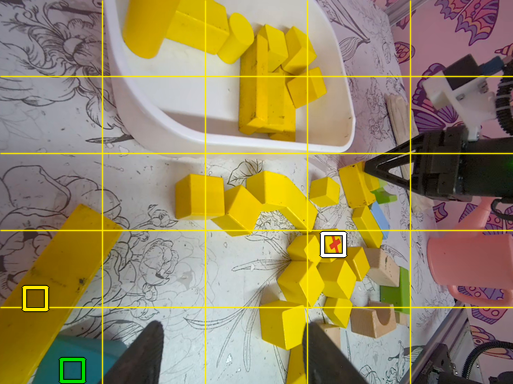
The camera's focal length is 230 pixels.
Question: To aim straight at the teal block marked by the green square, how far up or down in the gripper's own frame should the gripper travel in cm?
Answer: 4.6 down

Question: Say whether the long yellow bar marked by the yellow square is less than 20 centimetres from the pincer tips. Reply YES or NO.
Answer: YES

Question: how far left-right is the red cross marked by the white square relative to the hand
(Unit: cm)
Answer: 11.0 to the right

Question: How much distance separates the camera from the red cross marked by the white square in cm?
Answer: 25.9

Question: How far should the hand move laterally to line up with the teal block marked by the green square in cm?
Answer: 8.9 to the left

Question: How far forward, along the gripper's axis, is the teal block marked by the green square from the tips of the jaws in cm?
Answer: 1.3

